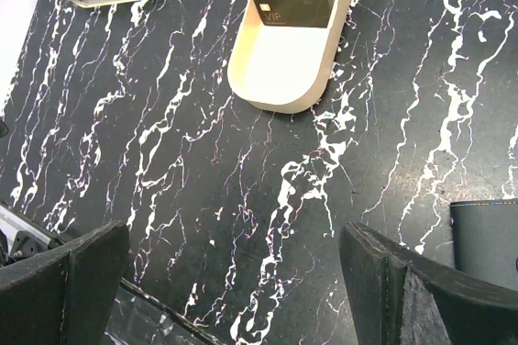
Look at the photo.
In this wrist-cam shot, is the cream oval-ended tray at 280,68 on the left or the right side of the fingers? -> right
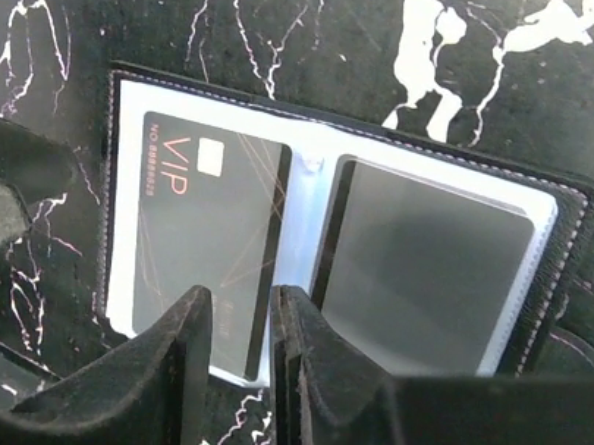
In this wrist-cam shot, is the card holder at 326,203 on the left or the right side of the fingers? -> right
